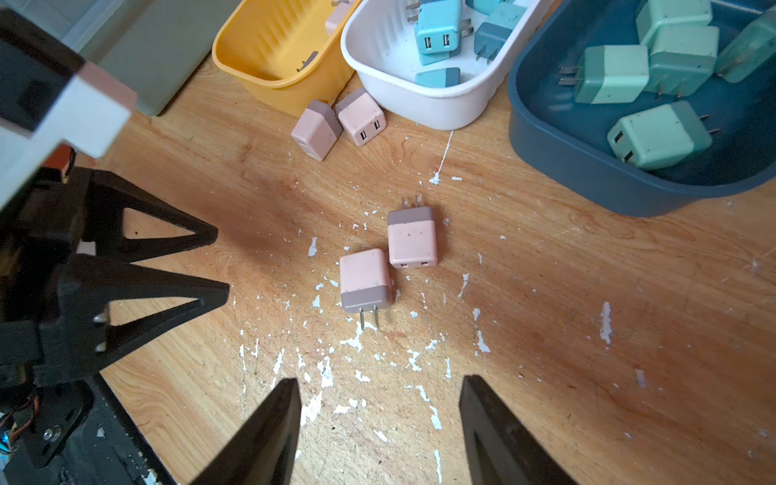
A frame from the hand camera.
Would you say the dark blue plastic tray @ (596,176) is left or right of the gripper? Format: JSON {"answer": "right"}
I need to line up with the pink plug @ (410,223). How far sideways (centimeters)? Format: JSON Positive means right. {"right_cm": 2.5}
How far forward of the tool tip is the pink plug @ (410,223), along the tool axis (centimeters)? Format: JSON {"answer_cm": 15.3}
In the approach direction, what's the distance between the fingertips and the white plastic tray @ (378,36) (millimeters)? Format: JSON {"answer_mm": 313}
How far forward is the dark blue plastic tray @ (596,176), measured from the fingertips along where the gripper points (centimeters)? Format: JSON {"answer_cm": 12.7}
